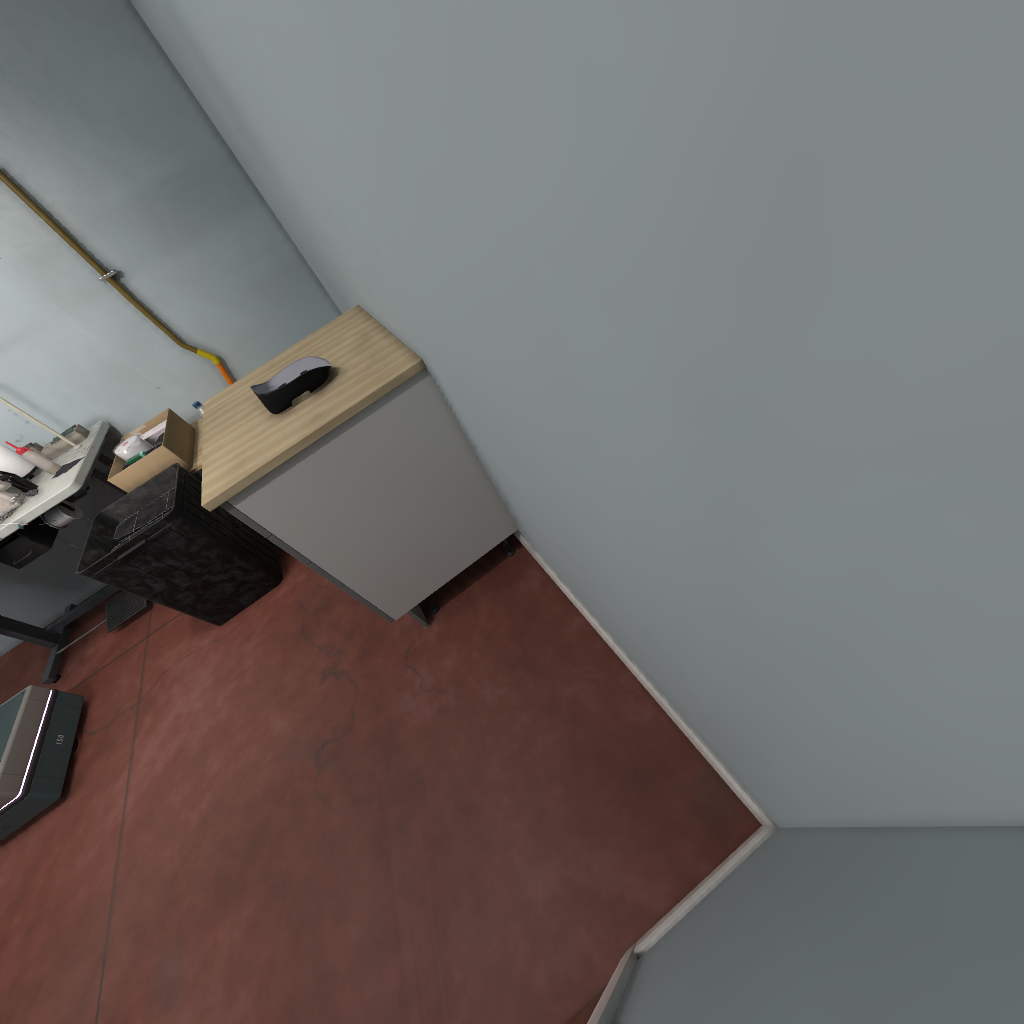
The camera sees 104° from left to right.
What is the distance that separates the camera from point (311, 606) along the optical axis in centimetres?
184.7

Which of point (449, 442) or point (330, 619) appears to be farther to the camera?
point (330, 619)

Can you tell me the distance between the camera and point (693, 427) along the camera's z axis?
255mm

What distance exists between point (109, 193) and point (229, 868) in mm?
2661

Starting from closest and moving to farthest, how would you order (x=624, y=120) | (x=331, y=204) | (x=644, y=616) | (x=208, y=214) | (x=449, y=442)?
(x=624, y=120), (x=644, y=616), (x=331, y=204), (x=449, y=442), (x=208, y=214)

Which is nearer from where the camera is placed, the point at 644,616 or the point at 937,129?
the point at 937,129

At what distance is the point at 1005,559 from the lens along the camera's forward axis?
149 millimetres

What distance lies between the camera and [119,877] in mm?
1385

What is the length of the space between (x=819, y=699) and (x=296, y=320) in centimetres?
275.8

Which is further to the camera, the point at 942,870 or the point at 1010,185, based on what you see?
the point at 942,870

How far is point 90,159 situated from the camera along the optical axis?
163.3cm

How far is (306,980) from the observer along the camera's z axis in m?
1.048

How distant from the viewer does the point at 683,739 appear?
1.084m

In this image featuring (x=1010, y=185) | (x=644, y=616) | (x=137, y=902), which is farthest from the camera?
(x=137, y=902)

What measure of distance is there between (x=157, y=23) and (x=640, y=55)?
2.065 meters

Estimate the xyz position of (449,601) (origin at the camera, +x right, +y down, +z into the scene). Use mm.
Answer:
(-251, 360, 1607)

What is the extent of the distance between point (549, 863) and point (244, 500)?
118.0 centimetres

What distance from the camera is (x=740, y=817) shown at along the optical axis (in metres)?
0.957

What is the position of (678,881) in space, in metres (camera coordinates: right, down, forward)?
(0.386, 0.858, 0.928)

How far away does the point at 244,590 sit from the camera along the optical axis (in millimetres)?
1923

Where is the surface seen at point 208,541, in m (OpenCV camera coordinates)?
(-1.289, 0.125, 1.699)

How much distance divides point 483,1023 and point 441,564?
110.6cm

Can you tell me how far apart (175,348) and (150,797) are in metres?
2.062
